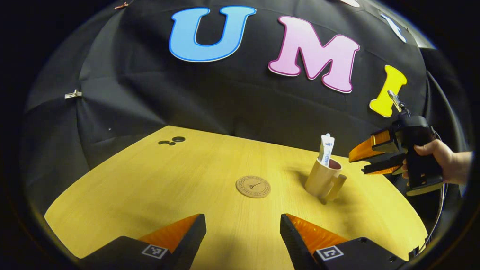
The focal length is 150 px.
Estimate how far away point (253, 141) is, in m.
0.654
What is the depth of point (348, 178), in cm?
47.6
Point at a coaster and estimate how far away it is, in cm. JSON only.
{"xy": [253, 187], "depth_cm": 35.5}
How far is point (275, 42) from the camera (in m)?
0.404
